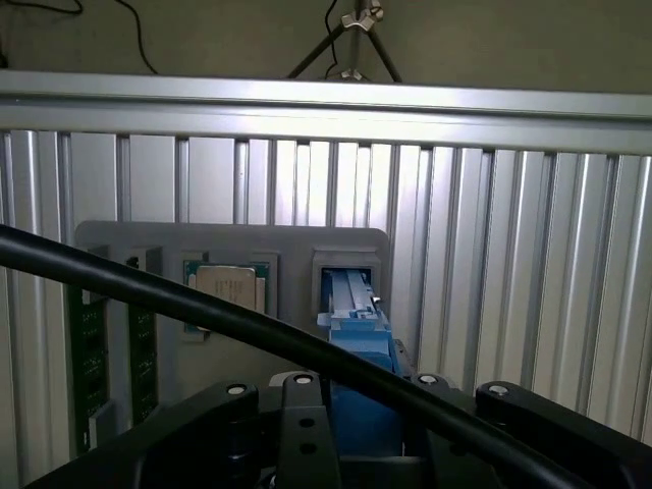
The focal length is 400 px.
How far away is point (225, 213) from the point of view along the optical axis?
10.38 inches

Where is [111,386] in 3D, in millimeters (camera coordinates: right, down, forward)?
(-147, 95, 273)

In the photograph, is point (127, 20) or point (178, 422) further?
point (127, 20)

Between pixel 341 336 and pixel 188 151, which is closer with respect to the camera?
pixel 341 336

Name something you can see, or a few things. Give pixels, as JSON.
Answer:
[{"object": "black cable", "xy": [205, 307]}]

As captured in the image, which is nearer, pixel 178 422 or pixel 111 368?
pixel 178 422

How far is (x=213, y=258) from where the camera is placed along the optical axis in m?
0.254

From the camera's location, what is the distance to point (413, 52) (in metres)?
1.089

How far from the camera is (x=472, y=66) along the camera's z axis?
109.2 centimetres

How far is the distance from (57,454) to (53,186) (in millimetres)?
192

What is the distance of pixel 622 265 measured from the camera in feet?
0.869

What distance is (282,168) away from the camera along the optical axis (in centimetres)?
26.1

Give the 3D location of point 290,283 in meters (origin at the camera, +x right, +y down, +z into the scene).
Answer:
(-0.022, 0.022, 0.259)

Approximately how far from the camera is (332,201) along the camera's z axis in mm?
263

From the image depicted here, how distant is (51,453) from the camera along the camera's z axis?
0.942ft

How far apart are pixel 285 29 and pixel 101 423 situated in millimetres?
1067

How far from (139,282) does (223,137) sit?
0.206m

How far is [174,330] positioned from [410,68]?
3.422ft
